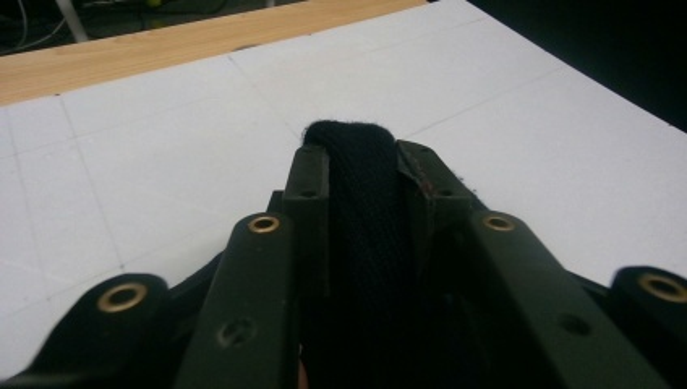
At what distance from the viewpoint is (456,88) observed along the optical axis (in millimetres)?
294

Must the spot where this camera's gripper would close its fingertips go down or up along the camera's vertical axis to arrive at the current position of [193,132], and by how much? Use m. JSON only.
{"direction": "up", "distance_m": 0.036}

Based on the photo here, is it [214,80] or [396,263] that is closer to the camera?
[396,263]

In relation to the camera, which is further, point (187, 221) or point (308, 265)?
point (187, 221)

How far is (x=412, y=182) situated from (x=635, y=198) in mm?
233

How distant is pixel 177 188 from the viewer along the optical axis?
20.0cm

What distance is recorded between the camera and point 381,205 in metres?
0.10

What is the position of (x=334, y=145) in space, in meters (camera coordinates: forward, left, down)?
(0.109, 0.003, -0.015)

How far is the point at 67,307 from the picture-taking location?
6.06 inches

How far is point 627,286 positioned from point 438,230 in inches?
1.42

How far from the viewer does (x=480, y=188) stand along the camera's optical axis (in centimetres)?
22.7

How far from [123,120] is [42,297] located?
0.12m

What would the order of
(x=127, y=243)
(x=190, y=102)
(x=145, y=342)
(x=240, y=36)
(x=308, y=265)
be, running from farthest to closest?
(x=240, y=36) → (x=190, y=102) → (x=127, y=243) → (x=308, y=265) → (x=145, y=342)

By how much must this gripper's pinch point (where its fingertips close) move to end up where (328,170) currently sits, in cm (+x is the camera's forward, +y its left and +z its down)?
(-0.6, 0.9, -0.2)

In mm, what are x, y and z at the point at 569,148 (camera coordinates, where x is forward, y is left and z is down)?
(263, -170, -35)

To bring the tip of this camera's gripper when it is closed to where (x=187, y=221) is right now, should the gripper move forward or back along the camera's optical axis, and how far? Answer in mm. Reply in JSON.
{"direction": "forward", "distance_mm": 80}

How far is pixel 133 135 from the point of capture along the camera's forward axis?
0.727ft

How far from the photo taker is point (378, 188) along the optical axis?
0.325ft

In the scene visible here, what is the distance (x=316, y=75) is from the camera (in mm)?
285

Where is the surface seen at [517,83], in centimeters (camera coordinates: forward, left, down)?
(30.8, -15.3, -9.8)

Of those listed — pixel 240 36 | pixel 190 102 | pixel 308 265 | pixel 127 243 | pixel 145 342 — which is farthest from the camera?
pixel 240 36

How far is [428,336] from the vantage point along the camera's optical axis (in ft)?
0.28

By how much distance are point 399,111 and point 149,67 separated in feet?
0.70

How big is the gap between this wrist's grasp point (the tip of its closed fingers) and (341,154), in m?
0.009

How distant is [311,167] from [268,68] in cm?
21.2

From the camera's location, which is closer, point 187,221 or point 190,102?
point 187,221

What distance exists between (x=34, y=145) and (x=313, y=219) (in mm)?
219
